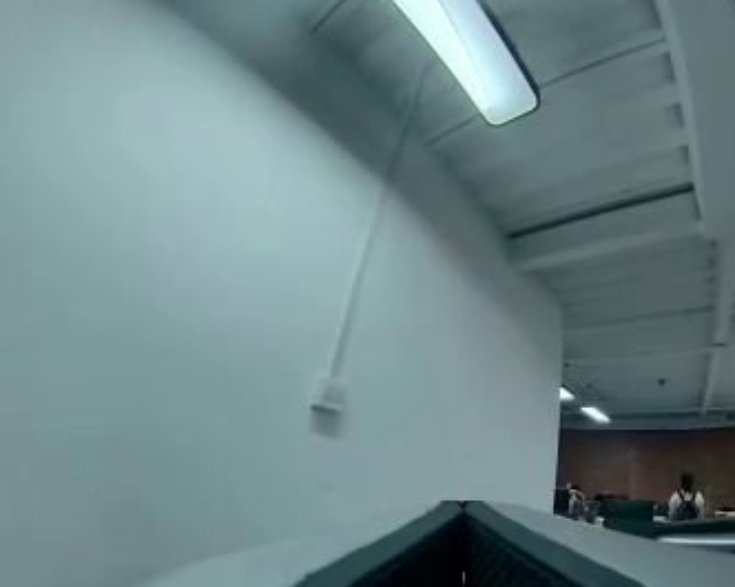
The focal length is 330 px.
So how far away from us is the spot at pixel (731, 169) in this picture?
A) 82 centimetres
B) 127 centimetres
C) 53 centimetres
A) 82 centimetres
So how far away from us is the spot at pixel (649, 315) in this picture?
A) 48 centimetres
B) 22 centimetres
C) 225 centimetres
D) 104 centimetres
C) 225 centimetres
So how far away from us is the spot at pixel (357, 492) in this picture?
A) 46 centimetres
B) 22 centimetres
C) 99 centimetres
C) 99 centimetres
